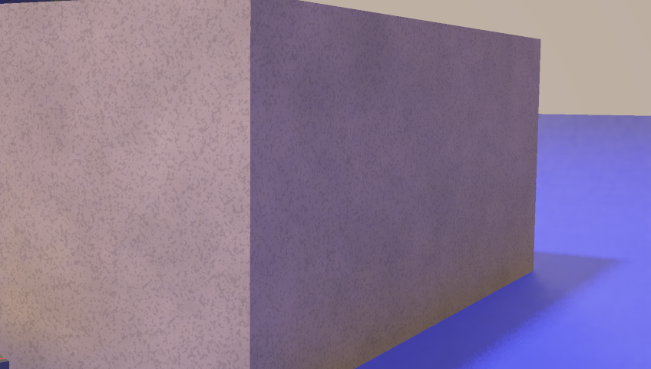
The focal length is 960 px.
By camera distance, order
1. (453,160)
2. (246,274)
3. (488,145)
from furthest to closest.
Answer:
(488,145) > (453,160) > (246,274)

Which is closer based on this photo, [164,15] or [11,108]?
[164,15]

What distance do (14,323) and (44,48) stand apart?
0.416 feet

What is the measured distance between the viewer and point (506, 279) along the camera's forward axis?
0.657 meters

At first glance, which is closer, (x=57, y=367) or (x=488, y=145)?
(x=57, y=367)

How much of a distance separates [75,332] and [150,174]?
0.276 ft

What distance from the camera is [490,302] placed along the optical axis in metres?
0.605

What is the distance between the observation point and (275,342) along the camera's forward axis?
39.6 cm

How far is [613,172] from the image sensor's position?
1.549m

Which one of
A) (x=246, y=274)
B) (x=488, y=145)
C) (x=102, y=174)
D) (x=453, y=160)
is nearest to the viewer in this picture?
(x=246, y=274)

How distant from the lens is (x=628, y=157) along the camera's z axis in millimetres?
1878

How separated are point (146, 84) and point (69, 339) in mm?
121

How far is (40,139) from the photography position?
42.4 cm

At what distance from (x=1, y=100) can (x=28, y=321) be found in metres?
0.101

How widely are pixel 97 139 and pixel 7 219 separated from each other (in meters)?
0.067

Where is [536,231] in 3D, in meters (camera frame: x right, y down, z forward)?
(0.201, 0.044, 0.909)

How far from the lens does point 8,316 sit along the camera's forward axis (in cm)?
44.3

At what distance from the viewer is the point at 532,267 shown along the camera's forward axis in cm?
70.9

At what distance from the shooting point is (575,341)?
20.22 inches

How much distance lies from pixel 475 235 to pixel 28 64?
0.297 metres

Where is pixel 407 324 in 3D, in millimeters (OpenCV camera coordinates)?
(44, 75, 513)

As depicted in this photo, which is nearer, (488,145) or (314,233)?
(314,233)

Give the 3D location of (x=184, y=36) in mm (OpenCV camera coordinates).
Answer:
(-56, -59, 381)
